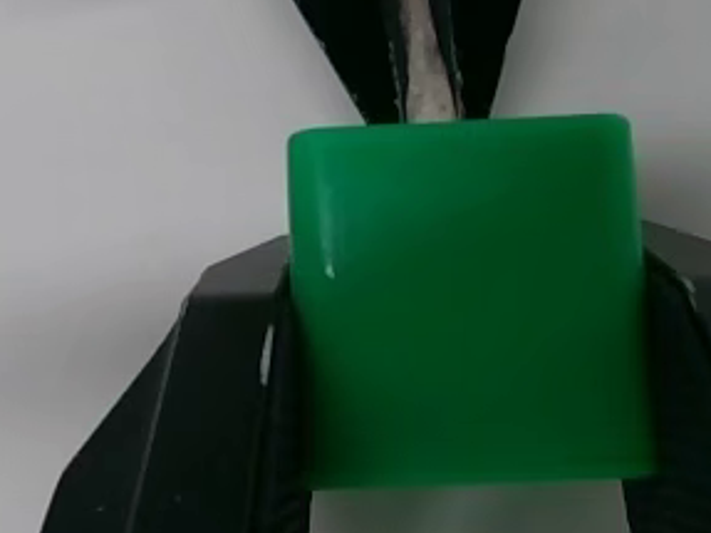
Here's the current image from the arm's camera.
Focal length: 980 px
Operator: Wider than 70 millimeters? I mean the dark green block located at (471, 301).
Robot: no
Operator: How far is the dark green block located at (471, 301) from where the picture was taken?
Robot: It's roughly 77 millimeters from the lens.
